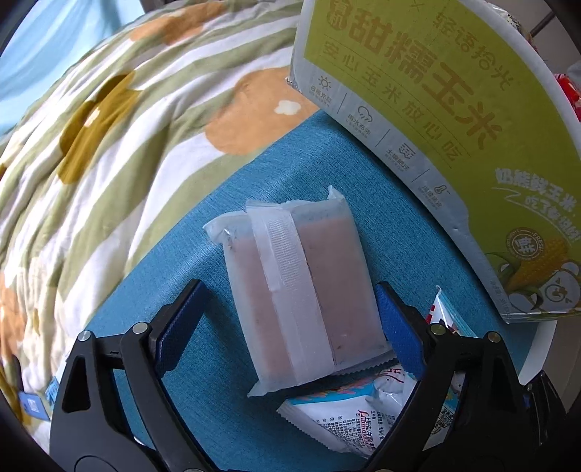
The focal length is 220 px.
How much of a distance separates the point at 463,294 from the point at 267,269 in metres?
0.161

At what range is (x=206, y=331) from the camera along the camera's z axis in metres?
0.111

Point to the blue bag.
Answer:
(348, 410)

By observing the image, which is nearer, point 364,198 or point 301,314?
point 301,314

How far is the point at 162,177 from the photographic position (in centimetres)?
29.7

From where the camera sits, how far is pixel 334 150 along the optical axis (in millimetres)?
151

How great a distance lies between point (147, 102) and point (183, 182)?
0.216 metres

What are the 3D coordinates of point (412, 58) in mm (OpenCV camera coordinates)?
(55, -74, 69)

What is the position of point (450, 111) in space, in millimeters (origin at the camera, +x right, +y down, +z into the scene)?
(75, -52, 75)

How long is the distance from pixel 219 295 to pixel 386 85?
146 mm

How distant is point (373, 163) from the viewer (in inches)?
5.98

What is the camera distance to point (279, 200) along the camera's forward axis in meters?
0.136

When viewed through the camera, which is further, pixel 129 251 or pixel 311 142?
pixel 129 251

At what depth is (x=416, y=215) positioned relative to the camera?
0.145m

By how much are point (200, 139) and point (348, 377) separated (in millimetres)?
357

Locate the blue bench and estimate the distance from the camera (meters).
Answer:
[225,399], 0.099 meters

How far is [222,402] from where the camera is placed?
98mm

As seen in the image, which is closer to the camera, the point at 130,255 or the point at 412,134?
the point at 412,134

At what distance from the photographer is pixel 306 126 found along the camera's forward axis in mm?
168
